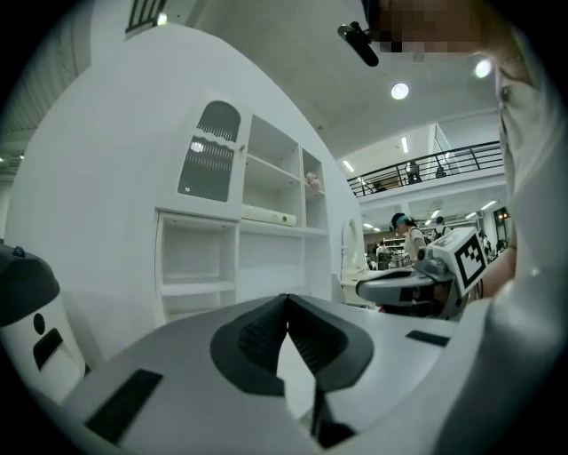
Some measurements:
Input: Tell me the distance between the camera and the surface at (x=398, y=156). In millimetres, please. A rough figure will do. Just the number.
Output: 3531
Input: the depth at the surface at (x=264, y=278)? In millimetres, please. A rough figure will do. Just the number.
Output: 812
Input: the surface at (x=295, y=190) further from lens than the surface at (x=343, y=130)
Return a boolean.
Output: False
